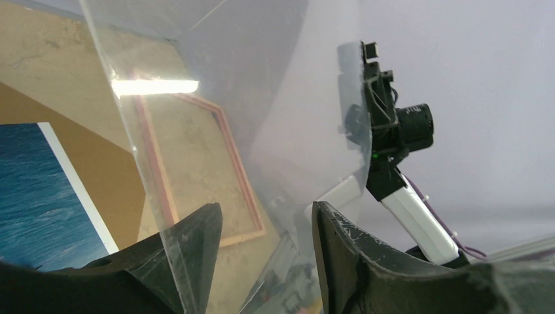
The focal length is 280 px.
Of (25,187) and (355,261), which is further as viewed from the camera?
(25,187)

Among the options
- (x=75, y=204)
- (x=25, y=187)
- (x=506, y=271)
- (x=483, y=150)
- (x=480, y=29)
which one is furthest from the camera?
(x=483, y=150)

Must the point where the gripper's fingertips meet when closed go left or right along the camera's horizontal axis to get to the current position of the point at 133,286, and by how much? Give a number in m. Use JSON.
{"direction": "left", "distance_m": 0.026}

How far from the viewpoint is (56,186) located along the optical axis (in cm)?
39.9

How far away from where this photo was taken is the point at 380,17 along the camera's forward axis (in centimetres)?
73.6

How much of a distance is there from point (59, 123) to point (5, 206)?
0.15 meters

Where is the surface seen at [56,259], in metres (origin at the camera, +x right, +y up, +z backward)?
(-0.292, -0.129, -0.361)

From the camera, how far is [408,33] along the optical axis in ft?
2.38

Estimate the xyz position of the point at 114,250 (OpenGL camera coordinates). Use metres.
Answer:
(-0.259, -0.140, -0.430)

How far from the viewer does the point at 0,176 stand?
34.9cm

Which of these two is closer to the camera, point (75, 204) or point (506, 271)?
point (506, 271)

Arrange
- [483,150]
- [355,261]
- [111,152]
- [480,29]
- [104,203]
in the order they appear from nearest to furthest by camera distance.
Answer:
1. [355,261]
2. [104,203]
3. [111,152]
4. [480,29]
5. [483,150]

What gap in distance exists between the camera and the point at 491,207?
30.29 inches

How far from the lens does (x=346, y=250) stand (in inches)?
3.30

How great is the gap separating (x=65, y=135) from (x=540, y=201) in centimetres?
107.7

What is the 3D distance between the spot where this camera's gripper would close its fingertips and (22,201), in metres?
0.39

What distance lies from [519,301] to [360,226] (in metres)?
0.89

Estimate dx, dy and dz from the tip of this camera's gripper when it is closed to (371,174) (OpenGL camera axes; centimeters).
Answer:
(15.8, -0.1, -32.3)

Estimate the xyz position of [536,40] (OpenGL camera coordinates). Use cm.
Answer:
(59.5, 28.0, -65.2)

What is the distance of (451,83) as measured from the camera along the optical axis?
0.72 metres

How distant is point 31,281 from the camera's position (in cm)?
4.2

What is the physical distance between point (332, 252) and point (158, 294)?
6.2cm

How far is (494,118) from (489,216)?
275 mm

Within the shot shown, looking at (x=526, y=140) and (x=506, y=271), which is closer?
(x=506, y=271)

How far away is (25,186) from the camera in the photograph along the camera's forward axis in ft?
1.20

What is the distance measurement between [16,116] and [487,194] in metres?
1.02

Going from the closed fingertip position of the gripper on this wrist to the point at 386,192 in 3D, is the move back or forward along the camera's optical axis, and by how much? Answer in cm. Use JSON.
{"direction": "forward", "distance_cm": 33.4}
